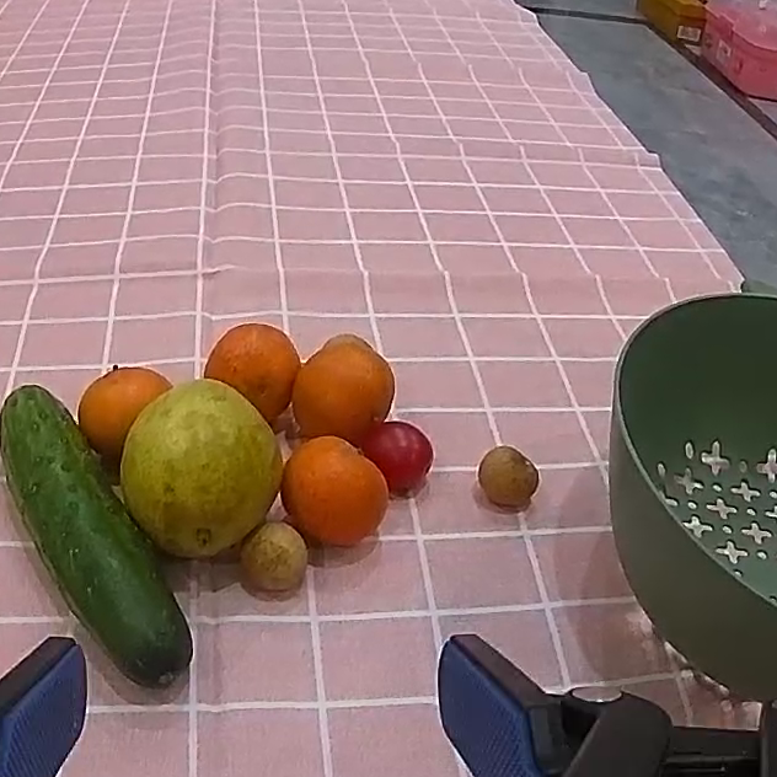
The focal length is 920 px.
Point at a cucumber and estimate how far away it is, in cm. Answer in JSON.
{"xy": [91, 534], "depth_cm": 32.4}
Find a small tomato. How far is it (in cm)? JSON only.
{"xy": [401, 454], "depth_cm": 38.2}
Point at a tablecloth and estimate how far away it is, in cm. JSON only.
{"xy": [257, 171], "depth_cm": 59.8}
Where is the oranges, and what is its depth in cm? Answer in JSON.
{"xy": [337, 491], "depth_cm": 34.6}
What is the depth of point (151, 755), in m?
0.299
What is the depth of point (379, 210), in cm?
56.5
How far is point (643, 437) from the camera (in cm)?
37.5
